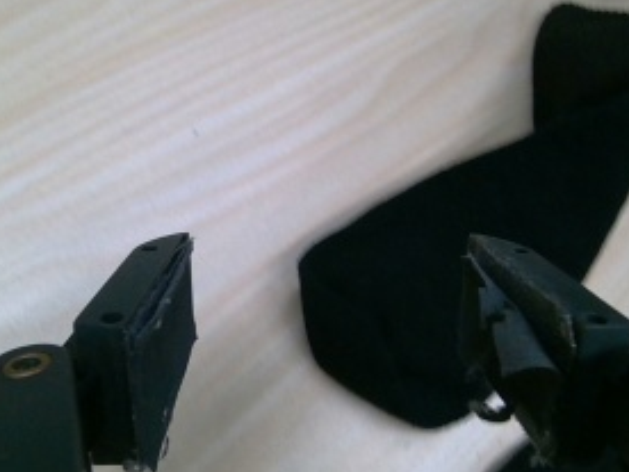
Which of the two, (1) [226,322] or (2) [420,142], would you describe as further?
(2) [420,142]

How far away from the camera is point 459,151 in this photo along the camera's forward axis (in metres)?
0.218

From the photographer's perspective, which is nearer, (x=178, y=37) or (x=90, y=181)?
(x=90, y=181)

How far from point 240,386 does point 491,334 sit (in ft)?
0.294

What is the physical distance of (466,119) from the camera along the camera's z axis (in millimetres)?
228

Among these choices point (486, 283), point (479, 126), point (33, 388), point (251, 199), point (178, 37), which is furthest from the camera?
point (479, 126)

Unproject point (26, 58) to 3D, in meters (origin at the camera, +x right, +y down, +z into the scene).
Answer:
(-0.107, -0.066, 0.178)

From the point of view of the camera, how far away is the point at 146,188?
0.170m

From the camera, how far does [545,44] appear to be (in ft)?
0.862

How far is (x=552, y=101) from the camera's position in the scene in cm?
24.6

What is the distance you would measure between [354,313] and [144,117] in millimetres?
105

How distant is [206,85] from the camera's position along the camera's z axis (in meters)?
0.196

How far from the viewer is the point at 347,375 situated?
0.532 ft

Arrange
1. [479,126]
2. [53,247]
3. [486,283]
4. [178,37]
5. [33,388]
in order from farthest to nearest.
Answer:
[479,126] → [178,37] → [53,247] → [486,283] → [33,388]

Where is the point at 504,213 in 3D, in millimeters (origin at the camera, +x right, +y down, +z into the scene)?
(78, -9, 209)

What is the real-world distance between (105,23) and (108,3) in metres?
0.012

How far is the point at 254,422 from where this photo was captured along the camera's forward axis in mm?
148

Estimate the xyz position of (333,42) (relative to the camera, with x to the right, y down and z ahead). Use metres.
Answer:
(0.008, -0.087, 0.225)

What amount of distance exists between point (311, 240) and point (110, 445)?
0.385 ft

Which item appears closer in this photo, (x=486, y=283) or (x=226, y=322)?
(x=486, y=283)

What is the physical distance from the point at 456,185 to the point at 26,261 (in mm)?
161

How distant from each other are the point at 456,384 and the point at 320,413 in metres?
0.050

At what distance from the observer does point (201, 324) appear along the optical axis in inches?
6.13
